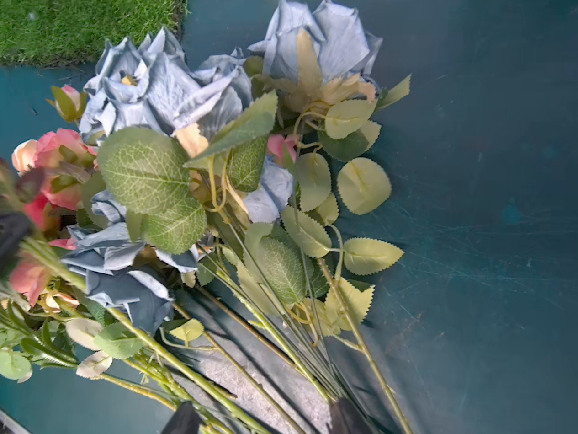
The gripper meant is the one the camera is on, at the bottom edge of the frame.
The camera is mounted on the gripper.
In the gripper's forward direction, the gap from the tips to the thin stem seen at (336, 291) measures 0.134 metres.
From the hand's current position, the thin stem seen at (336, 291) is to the right.
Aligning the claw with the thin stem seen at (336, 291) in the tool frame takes 0.058 metres to the right and 0.043 metres down.
